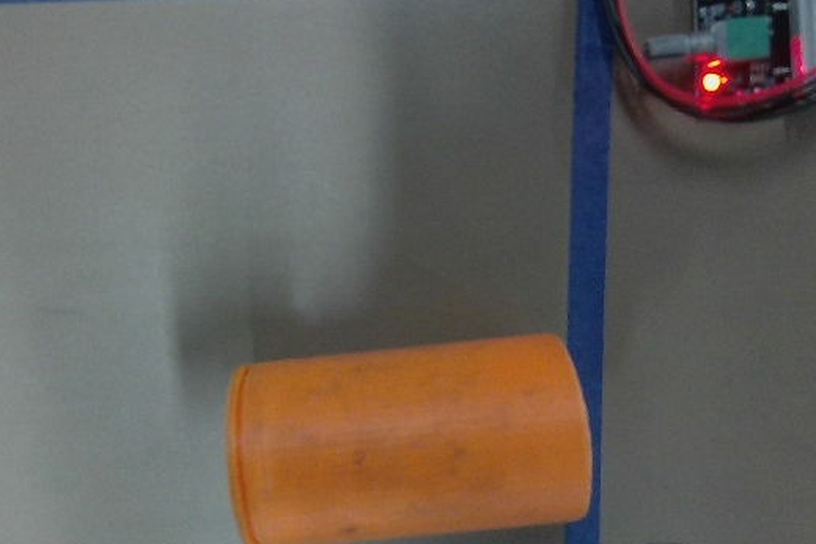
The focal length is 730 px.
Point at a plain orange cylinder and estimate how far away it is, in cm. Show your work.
Location: (459, 436)
Endpoints: (228, 459), (586, 425)
Span in pixels = √((586 - 228)² + (459 - 425)²) = 360 px
True span ≈ 7.9 cm
Distance = focal length · true span / span in pixels = 730 · 7.9 / 360 = 16.0 cm
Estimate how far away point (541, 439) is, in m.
0.159
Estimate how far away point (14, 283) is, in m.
0.196
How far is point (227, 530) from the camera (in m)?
0.209
